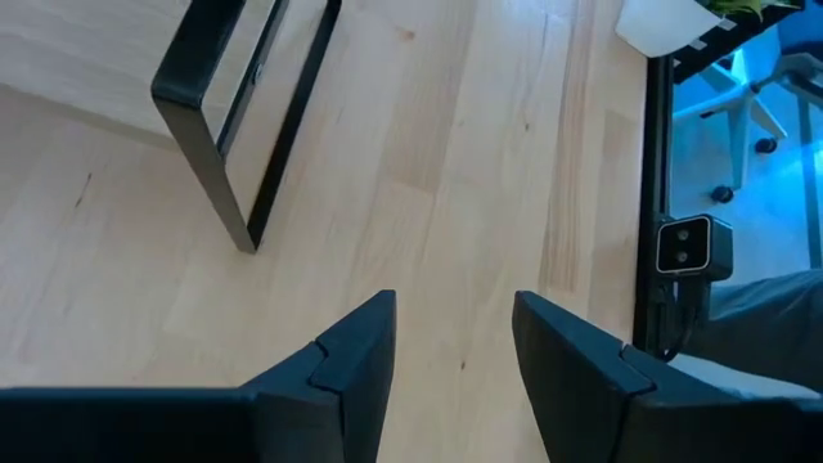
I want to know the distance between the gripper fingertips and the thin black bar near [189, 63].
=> around 0.087 m
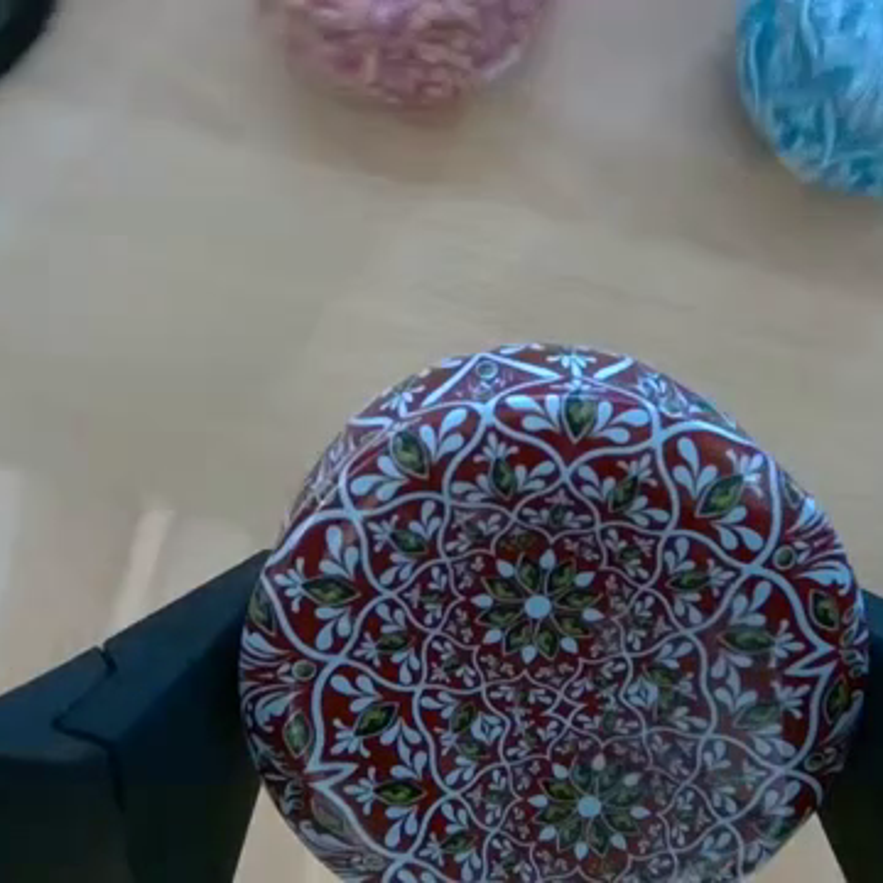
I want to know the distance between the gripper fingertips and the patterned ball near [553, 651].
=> around 0.035 m
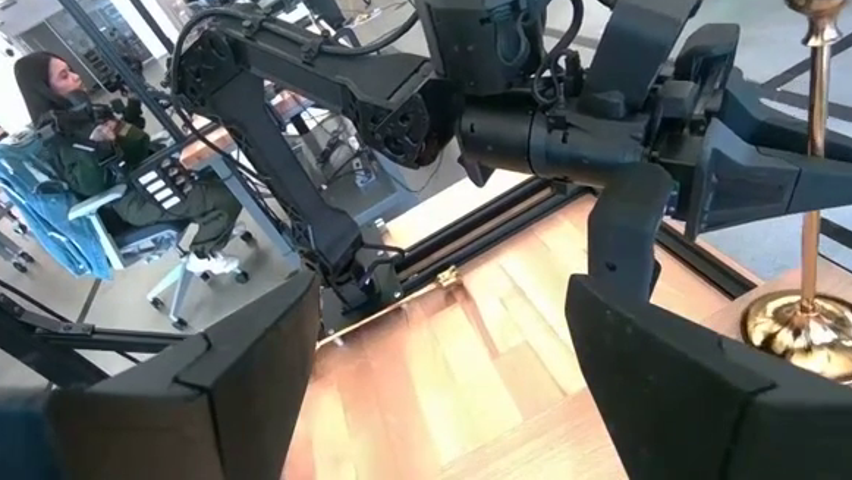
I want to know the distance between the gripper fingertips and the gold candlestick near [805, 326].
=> around 0.282 m
